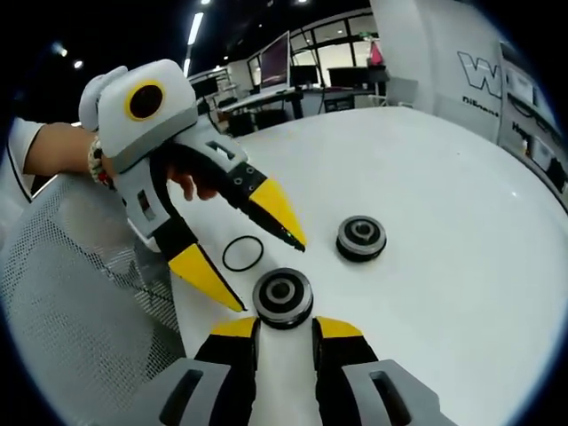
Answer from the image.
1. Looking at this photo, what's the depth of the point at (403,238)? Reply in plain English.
I'd estimate 15.9cm.
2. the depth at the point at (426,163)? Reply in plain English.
It's 25.7cm away.
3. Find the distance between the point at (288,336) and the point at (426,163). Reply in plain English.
Best guess: 34.6cm.
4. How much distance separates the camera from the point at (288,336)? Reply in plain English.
Roughly 11.6cm.
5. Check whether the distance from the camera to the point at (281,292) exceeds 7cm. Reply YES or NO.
YES
